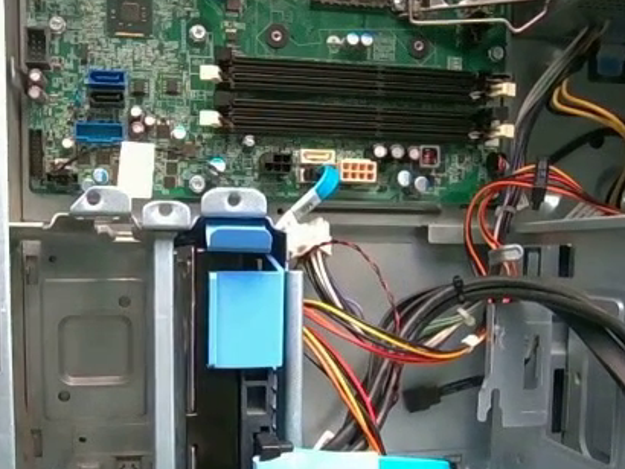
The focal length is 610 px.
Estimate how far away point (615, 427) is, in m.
0.25
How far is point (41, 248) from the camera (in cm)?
29.9
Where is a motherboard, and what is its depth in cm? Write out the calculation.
Pixel: (201, 58)
Edges: (26, 64), (502, 64)
Apparent span = 502 - 26 = 476 px
Physical span ≈ 24.0 cm
Distance from the camera = focal length × physical span / apparent span = 610 × 24.0 / 476 = 30.8 cm
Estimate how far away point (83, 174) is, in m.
0.29
